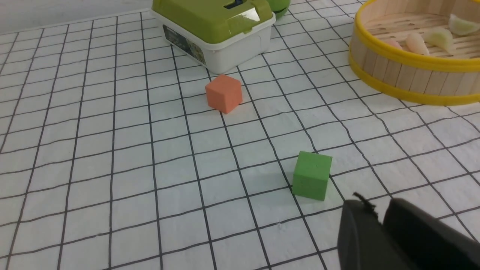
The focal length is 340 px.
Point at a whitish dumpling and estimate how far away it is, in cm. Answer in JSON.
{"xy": [464, 27], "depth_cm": 51.8}
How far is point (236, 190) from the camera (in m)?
0.371
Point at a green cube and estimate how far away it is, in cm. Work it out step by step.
Location: (314, 163)
Edge pixels: (307, 197), (315, 153)
Size in pixels = √((315 - 307)² + (197 - 153)²) = 45 px
Real size ≈ 4.7 cm
Distance = focal length · real size / size in pixels = 340 · 4.7 / 45 = 35.5 cm
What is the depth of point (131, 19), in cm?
70.4
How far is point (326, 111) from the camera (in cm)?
45.5
